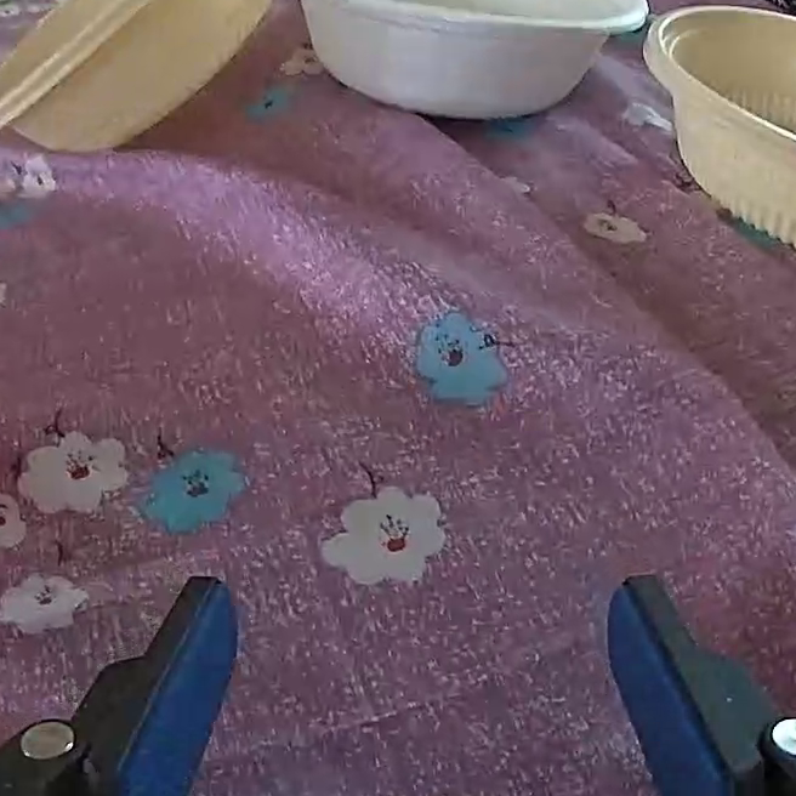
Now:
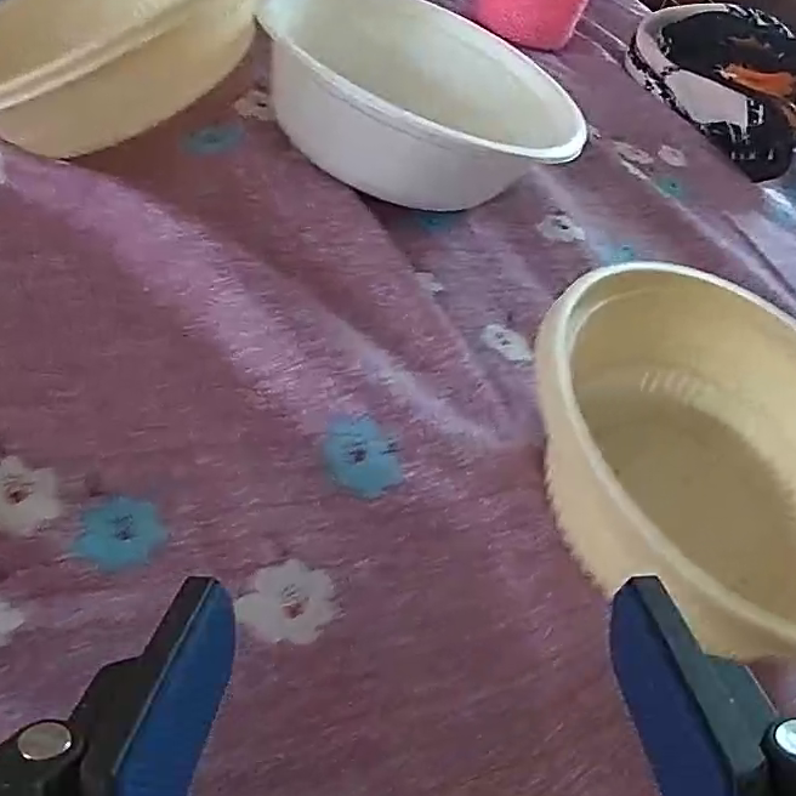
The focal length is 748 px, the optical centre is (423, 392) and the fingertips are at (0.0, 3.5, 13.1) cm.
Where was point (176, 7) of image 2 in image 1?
out of view
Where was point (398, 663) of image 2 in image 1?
[521, 588]
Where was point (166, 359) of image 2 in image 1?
[232, 310]
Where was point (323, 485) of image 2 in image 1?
[417, 403]
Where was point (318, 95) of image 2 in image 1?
[353, 24]
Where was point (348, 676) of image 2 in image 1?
[463, 611]
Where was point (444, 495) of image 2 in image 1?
[558, 380]
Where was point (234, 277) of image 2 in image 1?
[292, 211]
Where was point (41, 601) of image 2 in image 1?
[106, 575]
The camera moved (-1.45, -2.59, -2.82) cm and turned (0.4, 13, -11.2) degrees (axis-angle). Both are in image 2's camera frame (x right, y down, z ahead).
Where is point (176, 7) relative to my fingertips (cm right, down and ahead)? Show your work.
Match in image 1: out of view, so can't triangulate
Depth by eye ≈ 20.1 cm
Right of the camera ≈ -7.7 cm
Down from the camera ≈ -12.0 cm
From the fingertips = (right, down, depth) - fingertips = (-7.7, -12.0, 20.1) - (0.0, 3.5, 13.1) = (-7.7, -15.5, 7.0) cm
Between the fingers? no
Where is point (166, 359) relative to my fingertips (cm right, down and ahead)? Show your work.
Match in image 1: (232, 310)
Lens distortion: small
With the camera's turn undone = (232, 310) rotated by (-0.4, -13, 11.2) degrees = (60, 252)
Parallax in y = 252 - 359 = -107 px
Pixels from centre = 252 - 392 = -140 px
Depth = (focal length × move down - pixels from centre × move ahead) / parallax = (748 × (-2.59) - (-140) × (-2.82)) / (-107) = (-1937.32 - 394.8) / (-107) = -2332.12 / (-107) = 21.8 cm
Right of the camera ≈ -7.8 cm
Down from the camera ≈ -1.0 cm
From the fingertips = (right, down, depth) - fingertips = (-7.8, -1.0, 21.8) - (0.0, 3.5, 13.1) = (-7.8, -4.5, 8.7) cm
Between the fingers? no
